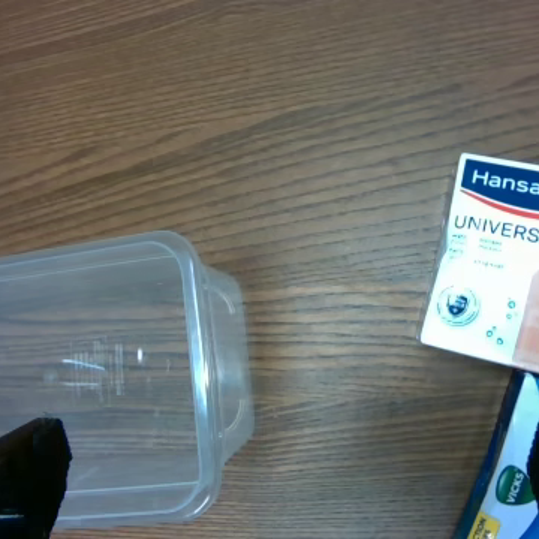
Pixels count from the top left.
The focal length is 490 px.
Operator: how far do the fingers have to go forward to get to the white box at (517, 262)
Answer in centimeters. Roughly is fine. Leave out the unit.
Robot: 16
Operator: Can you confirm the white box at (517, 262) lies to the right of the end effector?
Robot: Yes
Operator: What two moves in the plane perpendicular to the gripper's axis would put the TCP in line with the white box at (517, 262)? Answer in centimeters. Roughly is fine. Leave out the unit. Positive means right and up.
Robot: (12, -3)
